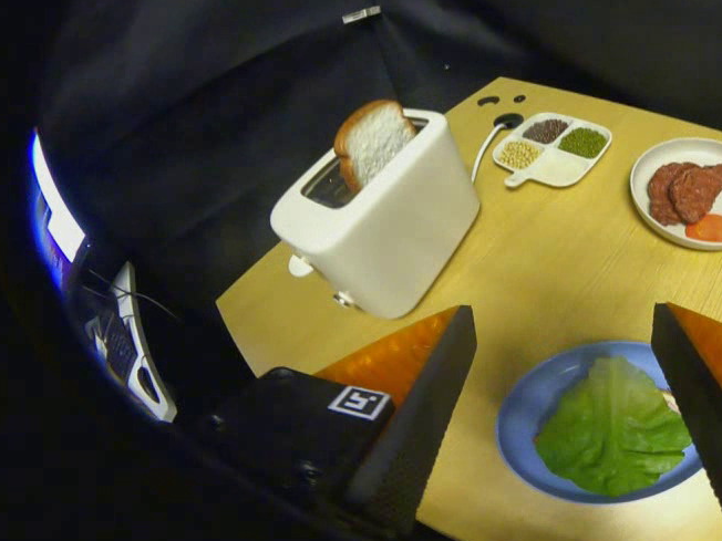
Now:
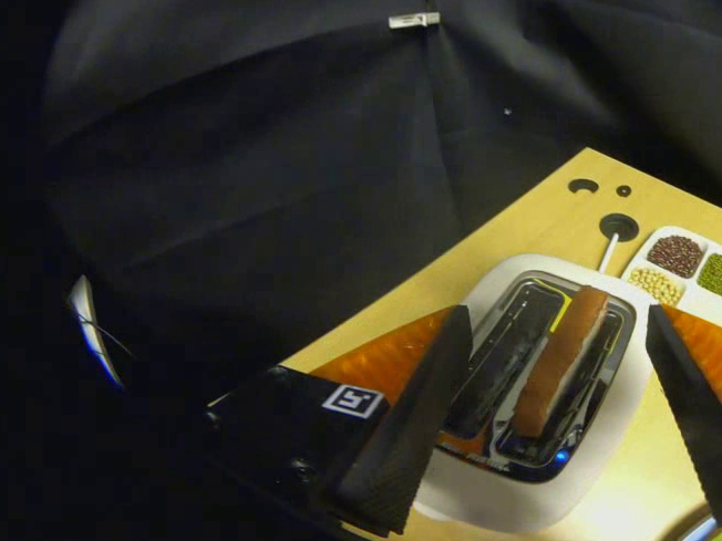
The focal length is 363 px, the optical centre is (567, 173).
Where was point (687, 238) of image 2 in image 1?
[558, 119]
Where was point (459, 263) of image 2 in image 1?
hidden
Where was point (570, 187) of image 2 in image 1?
[479, 103]
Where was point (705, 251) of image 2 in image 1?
[570, 126]
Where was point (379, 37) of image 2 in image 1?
[338, 31]
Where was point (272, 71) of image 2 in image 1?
[269, 66]
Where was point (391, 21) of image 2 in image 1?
[344, 18]
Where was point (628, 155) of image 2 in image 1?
[531, 76]
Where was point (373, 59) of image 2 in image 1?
[338, 48]
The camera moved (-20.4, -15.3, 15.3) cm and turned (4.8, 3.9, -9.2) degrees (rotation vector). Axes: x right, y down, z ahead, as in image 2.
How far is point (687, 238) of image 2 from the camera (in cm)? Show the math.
In image 1: (558, 119)
Lens distortion: too large to triangulate
Depth by eye ≈ 45.8 cm
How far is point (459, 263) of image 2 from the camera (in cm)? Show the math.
In image 1: hidden, so can't triangulate
Depth by eye ≈ 39.9 cm
